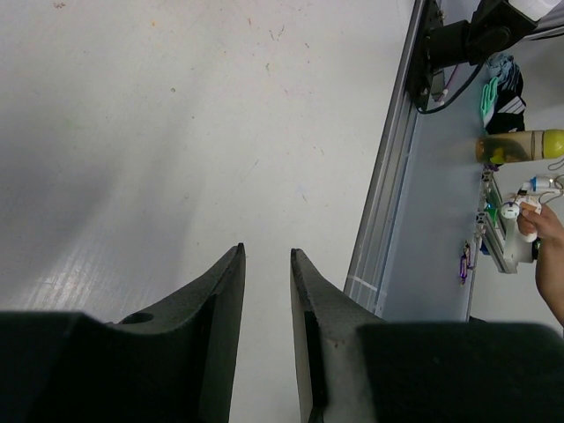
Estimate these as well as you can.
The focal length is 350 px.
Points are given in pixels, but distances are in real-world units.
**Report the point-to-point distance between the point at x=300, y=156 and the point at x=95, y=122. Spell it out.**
One hundred ninety-two millimetres.

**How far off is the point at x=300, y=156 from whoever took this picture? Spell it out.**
Three hundred forty-five millimetres.

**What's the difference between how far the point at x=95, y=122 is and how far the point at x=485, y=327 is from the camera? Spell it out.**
One hundred seventy millimetres.

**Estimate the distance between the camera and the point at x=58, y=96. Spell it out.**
One hundred eighty-nine millimetres.

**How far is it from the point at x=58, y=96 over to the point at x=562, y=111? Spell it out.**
One thousand one hundred fourteen millimetres.

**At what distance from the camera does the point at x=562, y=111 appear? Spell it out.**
Eight hundred eighty-one millimetres.

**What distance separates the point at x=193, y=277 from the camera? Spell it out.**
Two hundred fifty-six millimetres.

